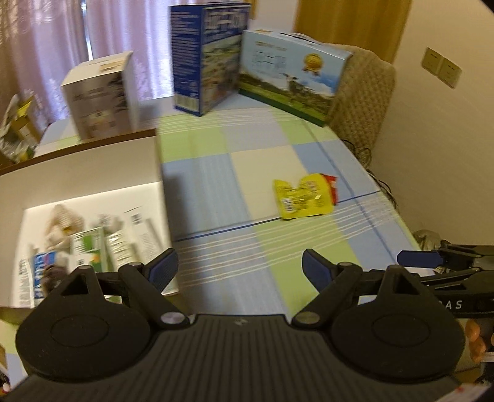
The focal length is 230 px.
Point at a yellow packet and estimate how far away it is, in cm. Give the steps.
Pixel: (309, 200)
Edge pixels: (301, 179), (306, 216)
Size in pixels = sqrt((306 - 301)^2 + (216 - 179)^2) = 37 px
Real size: about 6.9 cm
Distance = focal length * real size / size in pixels = 230 * 6.9 / 37 = 42.9 cm
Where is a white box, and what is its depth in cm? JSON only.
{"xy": [100, 91], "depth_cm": 33.9}
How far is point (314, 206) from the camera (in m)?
0.40
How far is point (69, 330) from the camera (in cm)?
4.3
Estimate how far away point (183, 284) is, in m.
0.30
